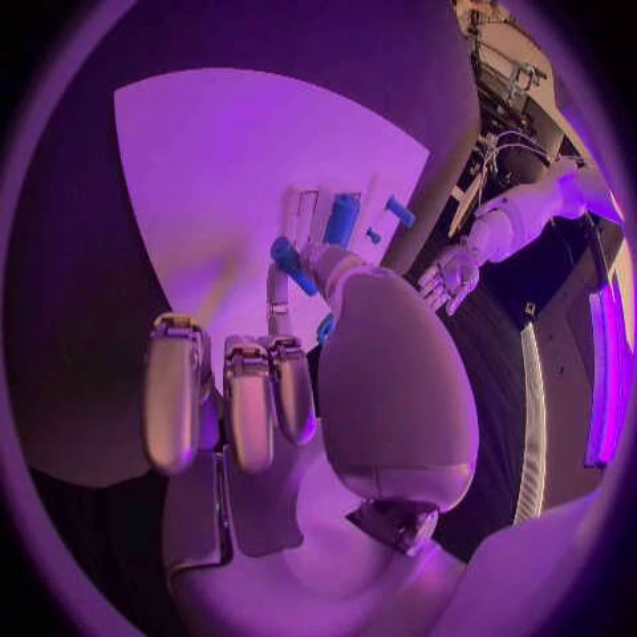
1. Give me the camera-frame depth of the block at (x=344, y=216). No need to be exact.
155 mm
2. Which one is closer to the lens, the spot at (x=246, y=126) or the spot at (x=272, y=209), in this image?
the spot at (x=246, y=126)
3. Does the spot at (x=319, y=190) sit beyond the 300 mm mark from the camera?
no
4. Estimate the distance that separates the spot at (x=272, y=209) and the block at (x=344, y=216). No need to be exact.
65 mm
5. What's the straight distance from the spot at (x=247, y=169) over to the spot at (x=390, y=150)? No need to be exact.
181 mm
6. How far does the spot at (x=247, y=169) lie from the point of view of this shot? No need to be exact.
101 mm
